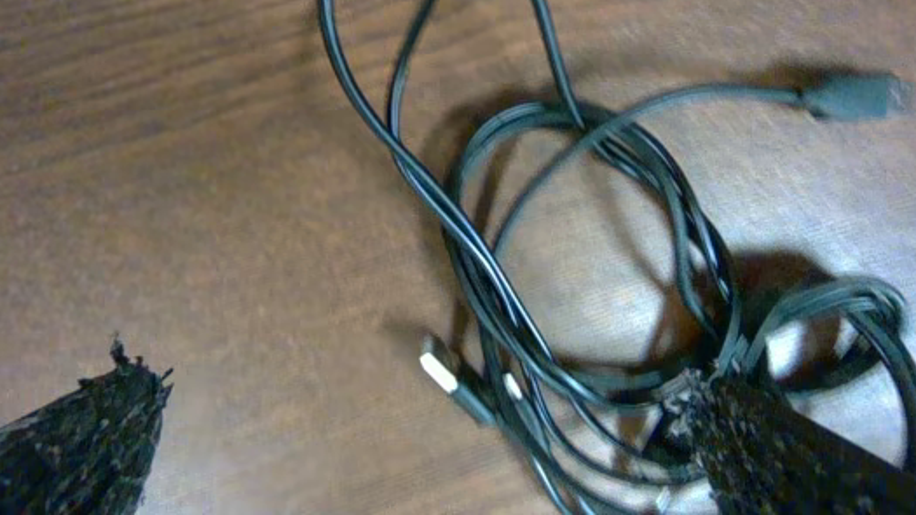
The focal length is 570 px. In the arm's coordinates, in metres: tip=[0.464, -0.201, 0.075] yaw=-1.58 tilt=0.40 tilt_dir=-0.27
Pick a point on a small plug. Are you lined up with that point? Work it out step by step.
Small plug: at (852, 96)
Where the gripper would land: (409, 290)
Error right in the image ≈ 0.140 m
Error up in the image ≈ 0.062 m
Image right, in the arm's axes = (cos(yaw), sin(yaw)) = (cos(-1.58), sin(-1.58)) = (-0.009, -1.000)
Image up, in the arm's axes = (-sin(yaw), cos(yaw)) = (1.000, -0.009)
Move = error right × image right + error up × image up = 0.140 × (-0.009, -1.000) + 0.062 × (1.000, -0.009) = (0.061, -0.141) m
Goal = tip + move = (0.464, -0.201) + (0.061, -0.141) = (0.525, -0.342) m
Length of the move = √(0.061² + (-0.141)²) = 0.154 m
Lined up (within 0.02 m)? 0.154 ≥ 0.02, so no
